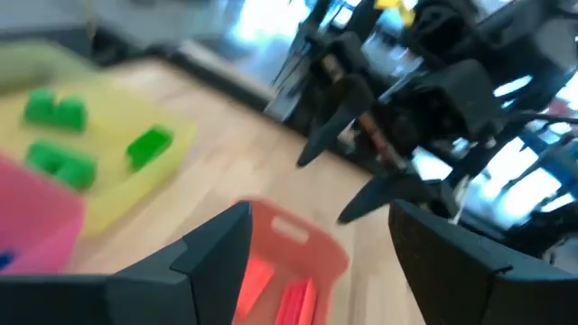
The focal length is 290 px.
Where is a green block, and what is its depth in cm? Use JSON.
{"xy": [147, 147], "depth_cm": 37.7}
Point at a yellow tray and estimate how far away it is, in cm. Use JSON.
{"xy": [123, 116], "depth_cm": 42.2}
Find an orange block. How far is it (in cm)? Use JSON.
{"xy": [259, 271], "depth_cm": 32.0}
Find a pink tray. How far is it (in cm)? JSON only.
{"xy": [41, 208], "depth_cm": 26.6}
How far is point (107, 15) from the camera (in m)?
2.717
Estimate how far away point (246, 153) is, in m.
0.525
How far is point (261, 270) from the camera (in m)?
0.322
